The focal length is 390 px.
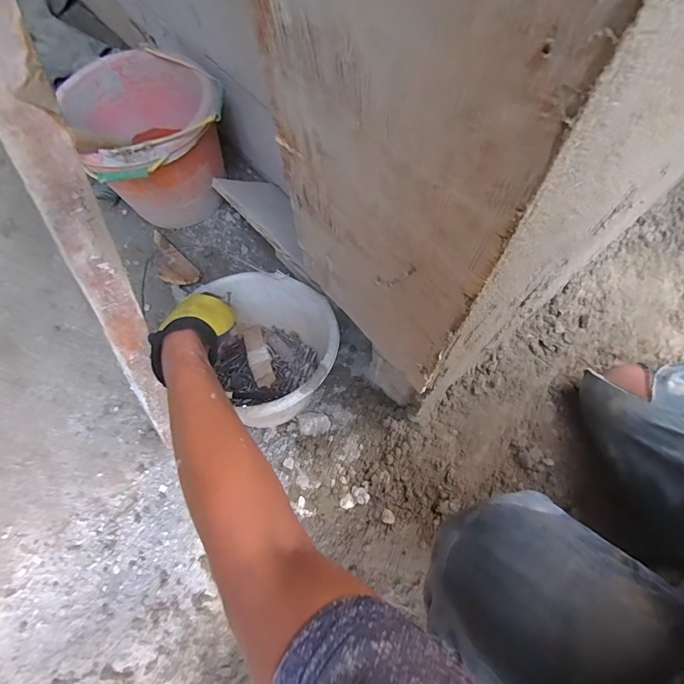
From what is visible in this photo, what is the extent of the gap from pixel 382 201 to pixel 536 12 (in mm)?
153

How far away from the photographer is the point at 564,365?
0.676 metres

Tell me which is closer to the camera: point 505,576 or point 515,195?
point 515,195

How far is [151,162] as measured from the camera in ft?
2.085

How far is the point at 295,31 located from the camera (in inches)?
9.39

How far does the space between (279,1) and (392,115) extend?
4.03 inches

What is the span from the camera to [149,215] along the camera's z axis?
817mm

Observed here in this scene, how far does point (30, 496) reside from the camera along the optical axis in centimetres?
63.2

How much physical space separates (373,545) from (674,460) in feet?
1.322

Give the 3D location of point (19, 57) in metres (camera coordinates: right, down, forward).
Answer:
(-0.180, -0.159, 0.219)

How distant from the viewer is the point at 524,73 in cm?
14.7

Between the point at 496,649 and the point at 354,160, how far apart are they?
1.126 feet

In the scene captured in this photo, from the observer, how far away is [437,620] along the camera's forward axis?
30.1 centimetres

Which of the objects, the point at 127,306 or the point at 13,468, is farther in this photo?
the point at 13,468

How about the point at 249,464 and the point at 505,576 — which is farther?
the point at 249,464

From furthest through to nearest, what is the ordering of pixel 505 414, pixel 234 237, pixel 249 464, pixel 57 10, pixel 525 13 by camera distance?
pixel 57 10
pixel 234 237
pixel 505 414
pixel 249 464
pixel 525 13

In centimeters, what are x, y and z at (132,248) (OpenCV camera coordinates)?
(-44.3, -19.8, 82.7)

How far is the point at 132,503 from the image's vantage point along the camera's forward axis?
62.1 cm

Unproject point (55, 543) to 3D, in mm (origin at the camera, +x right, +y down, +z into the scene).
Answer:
(-439, 309, 599)

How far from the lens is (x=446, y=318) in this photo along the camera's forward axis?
11.90 inches

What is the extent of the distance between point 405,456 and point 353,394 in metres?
0.129

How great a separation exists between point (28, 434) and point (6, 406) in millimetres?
74

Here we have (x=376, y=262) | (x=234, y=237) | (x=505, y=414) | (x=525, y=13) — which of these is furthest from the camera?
(x=234, y=237)
